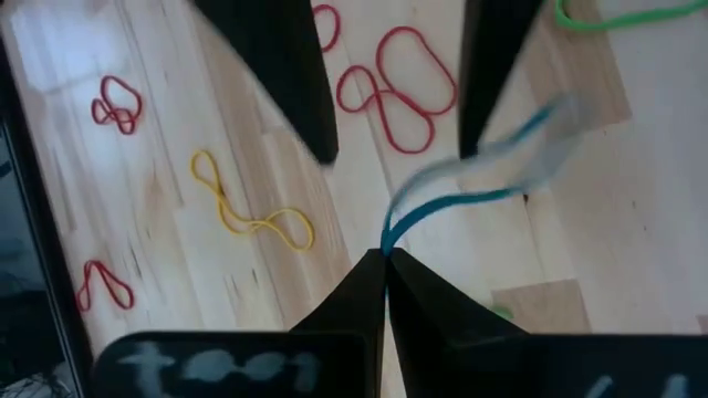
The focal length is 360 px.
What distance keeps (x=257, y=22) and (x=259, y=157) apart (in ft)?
0.695

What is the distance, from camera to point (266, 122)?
0.904 feet

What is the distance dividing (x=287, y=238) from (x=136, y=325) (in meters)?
0.245

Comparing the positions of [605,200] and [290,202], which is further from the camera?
[290,202]

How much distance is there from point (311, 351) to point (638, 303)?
0.211m

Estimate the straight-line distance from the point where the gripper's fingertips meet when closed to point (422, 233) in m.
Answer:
0.124

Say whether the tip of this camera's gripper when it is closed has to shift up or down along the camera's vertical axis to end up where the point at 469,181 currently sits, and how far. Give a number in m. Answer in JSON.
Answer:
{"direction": "up", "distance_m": 0.031}

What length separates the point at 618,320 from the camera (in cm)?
18.5

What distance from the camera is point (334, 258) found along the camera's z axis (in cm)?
26.2

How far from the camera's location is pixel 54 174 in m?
0.435

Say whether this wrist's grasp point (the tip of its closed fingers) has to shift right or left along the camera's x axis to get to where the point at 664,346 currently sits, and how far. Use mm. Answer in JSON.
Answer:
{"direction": "right", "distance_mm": 21}

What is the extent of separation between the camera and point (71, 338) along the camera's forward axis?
43.5 cm

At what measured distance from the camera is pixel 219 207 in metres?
0.309

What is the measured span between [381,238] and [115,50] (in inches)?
12.90

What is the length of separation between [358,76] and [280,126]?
2.86 inches

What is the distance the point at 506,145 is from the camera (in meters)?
0.200

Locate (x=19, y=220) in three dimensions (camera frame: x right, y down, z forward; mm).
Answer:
(-419, 23, 441)

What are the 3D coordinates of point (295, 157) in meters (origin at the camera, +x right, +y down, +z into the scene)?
(-0.045, -0.033, 0.266)

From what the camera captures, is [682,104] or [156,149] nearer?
[682,104]

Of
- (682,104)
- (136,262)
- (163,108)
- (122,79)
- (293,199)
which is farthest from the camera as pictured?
(136,262)

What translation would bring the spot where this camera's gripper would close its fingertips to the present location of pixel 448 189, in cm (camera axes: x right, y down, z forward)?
(4.6, -2.7, 10.8)

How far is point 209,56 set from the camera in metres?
0.294

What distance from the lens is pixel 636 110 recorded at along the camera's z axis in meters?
0.171

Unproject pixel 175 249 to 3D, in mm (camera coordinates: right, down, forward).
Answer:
(-175, 45, 345)

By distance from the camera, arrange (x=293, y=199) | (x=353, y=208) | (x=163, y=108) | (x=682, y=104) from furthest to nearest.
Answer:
1. (x=163, y=108)
2. (x=293, y=199)
3. (x=353, y=208)
4. (x=682, y=104)

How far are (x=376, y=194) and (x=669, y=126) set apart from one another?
156 millimetres

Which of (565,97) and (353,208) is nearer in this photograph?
(565,97)
